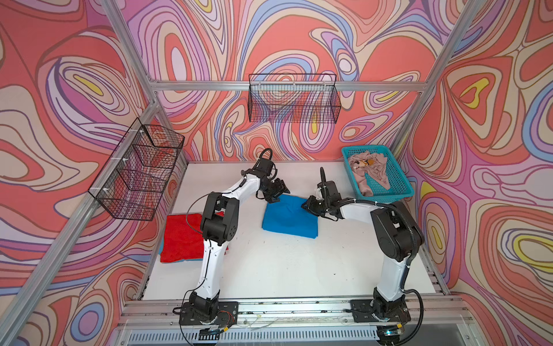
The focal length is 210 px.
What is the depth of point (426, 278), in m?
0.837
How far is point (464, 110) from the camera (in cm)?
76.2
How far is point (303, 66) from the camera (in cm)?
90.1
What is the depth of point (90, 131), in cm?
64.1
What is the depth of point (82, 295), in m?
0.599
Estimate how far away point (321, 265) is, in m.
0.858
